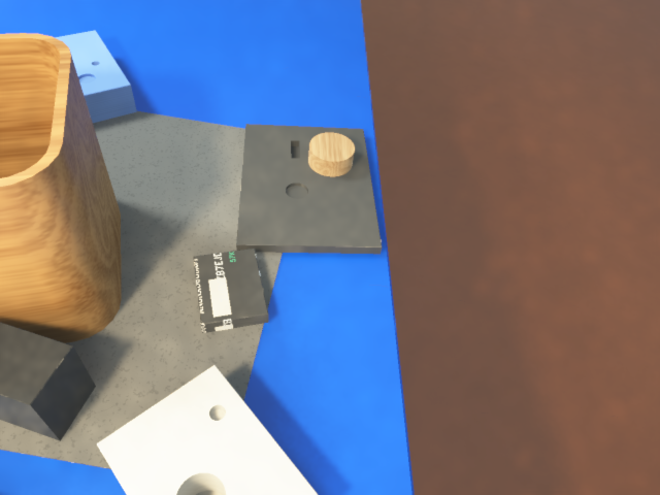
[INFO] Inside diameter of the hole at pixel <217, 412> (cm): 1.0
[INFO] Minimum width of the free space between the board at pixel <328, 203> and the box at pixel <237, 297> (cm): 0.6
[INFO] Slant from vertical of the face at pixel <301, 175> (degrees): 90
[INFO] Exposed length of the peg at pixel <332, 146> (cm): 1.9
